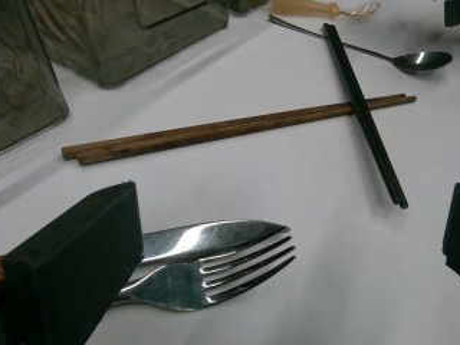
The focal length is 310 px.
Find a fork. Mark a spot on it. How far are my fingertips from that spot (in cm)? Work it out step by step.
Where the fingertips would meet: pixel (291, 193), depth ≈ 11.4 cm
Fork: pixel (180, 286), depth ≈ 13.4 cm
Ahead = object depth - fingertip depth = 13.4 - 11.4 = 2.0 cm
Right of the fingertips ≈ -4.6 cm
Down from the fingertips ≈ 4.2 cm
Distance = √(ahead² + right² + down²) = √(2.0² + (-4.6)² + 4.2²) = 6.5 cm
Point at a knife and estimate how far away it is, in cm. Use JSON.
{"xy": [183, 243], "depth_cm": 14.7}
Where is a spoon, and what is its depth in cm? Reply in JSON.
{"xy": [421, 61], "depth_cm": 28.9}
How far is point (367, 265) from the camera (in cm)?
15.7
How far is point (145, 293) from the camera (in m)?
0.129
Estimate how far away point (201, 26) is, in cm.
27.1
